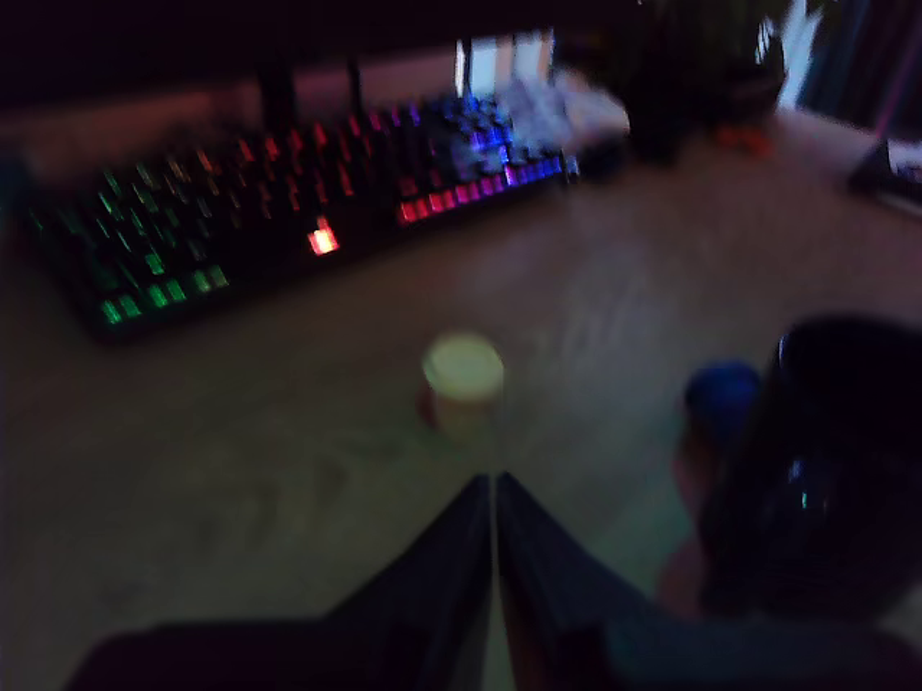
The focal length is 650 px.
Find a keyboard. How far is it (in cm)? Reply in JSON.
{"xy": [170, 236], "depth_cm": 37.5}
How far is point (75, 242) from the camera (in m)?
0.361
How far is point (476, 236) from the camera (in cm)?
46.4
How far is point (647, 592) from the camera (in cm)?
25.8
